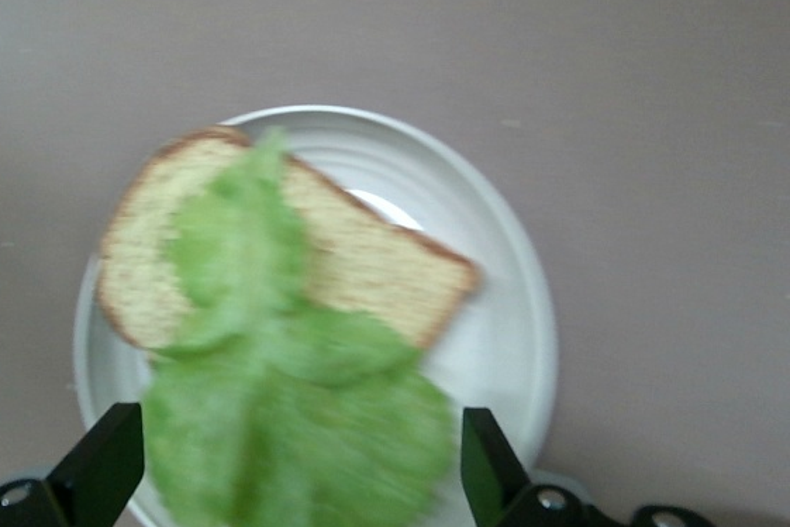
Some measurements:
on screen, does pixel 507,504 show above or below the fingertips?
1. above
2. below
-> 2
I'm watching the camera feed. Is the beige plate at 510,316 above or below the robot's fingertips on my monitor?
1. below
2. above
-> 2
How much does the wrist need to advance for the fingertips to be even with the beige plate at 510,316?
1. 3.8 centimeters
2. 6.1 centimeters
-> 2
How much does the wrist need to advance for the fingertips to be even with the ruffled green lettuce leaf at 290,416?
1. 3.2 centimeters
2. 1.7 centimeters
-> 1
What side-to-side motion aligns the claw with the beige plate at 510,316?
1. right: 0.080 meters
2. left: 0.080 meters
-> 1
